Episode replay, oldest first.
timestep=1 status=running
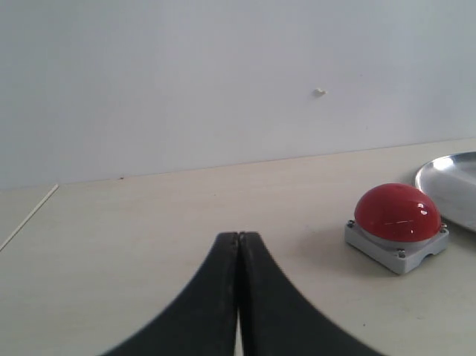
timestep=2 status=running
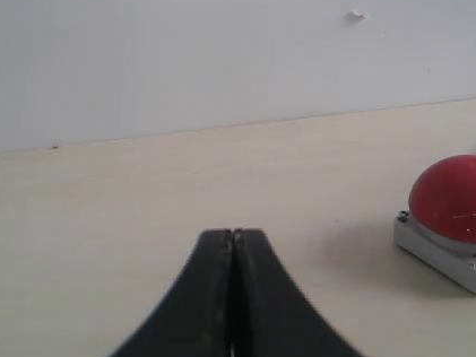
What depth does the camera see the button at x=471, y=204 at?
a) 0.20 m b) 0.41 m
b
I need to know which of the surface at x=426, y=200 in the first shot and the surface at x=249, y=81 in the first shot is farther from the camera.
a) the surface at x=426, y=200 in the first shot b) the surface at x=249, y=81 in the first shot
b
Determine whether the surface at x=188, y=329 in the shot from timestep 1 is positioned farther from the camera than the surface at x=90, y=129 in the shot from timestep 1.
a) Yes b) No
b
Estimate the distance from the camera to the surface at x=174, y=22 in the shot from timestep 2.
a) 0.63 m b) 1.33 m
a
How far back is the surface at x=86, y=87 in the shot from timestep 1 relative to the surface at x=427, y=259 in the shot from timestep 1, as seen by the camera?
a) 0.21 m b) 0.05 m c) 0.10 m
a
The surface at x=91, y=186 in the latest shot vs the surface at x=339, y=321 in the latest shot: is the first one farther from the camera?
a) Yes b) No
a
